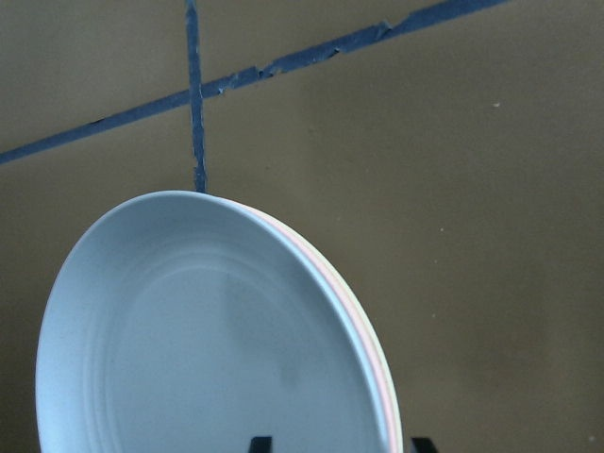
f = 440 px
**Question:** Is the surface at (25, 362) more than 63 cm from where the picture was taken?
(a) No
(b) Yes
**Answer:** a

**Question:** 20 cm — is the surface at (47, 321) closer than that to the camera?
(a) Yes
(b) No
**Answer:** b

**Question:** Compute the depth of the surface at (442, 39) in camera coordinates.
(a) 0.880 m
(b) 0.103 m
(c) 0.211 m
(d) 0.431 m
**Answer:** c

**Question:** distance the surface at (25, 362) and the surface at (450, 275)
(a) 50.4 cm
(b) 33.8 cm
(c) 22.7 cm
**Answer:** b

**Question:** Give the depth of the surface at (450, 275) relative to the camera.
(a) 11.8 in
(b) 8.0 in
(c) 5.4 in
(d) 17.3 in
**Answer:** b

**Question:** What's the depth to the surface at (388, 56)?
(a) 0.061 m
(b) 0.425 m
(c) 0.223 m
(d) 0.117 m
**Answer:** c

